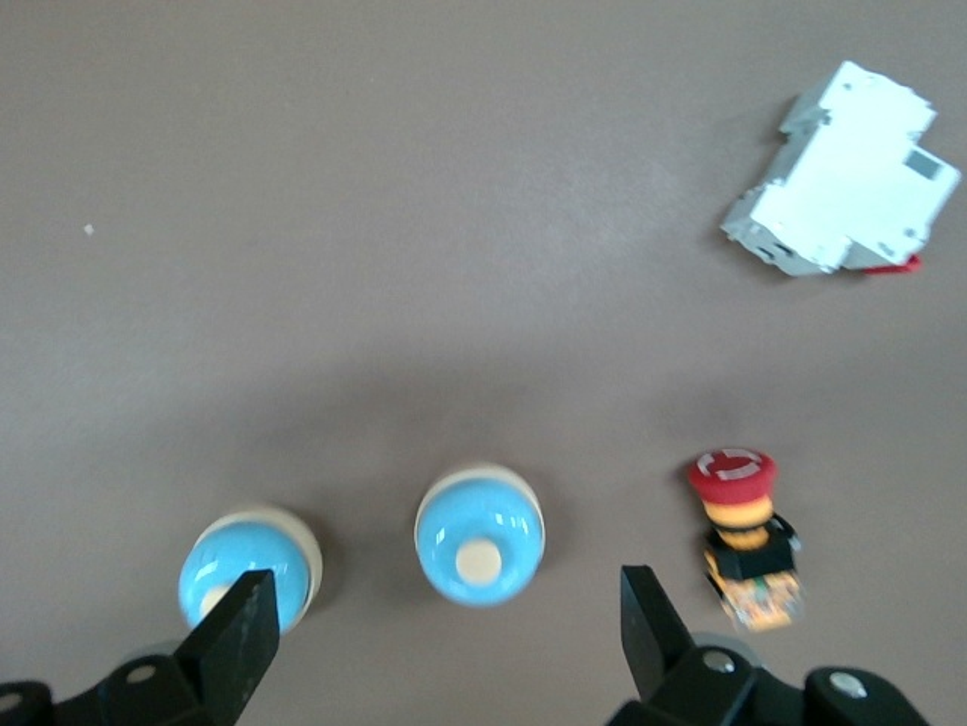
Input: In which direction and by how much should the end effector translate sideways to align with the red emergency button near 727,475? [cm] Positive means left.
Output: -11.9
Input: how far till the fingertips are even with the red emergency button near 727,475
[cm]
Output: 9.6
